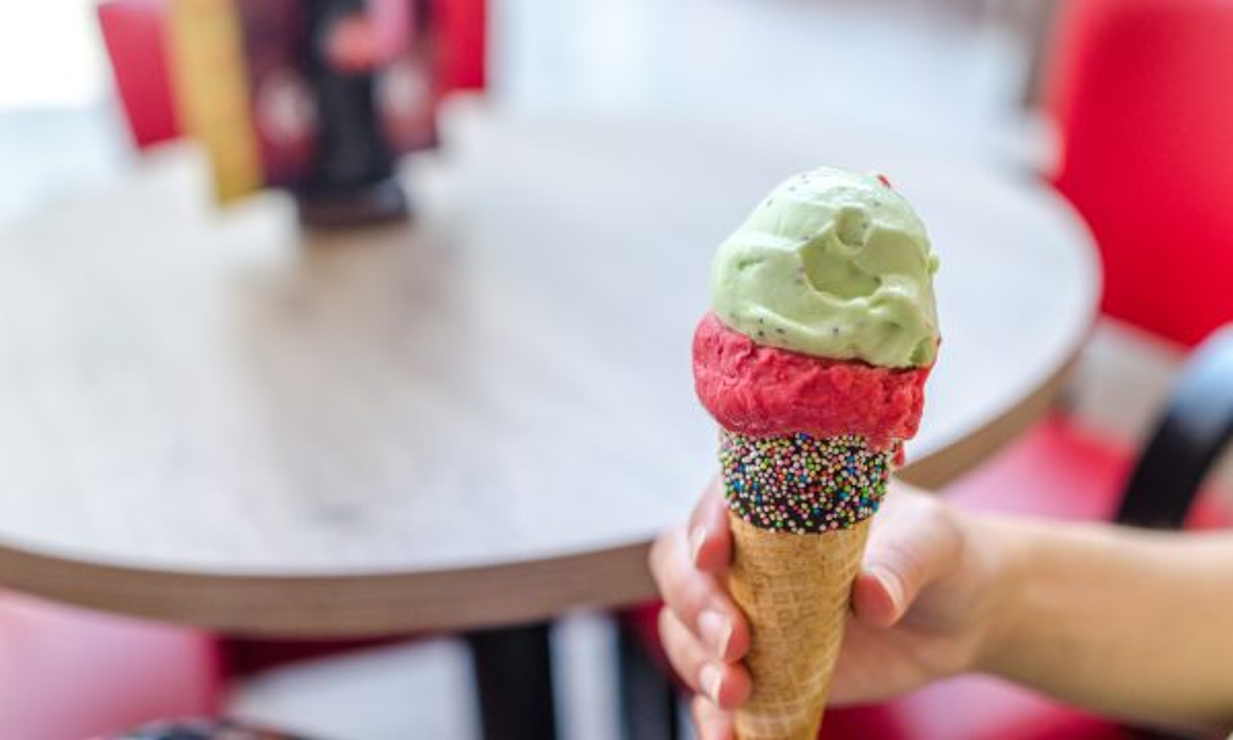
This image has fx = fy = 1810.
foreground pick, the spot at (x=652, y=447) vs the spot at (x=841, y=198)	spot at (x=841, y=198)
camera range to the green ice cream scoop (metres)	0.478
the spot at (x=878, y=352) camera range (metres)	0.472
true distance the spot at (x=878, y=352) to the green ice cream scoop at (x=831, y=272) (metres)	0.025
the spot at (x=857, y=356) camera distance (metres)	0.474
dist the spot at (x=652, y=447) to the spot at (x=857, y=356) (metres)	0.231
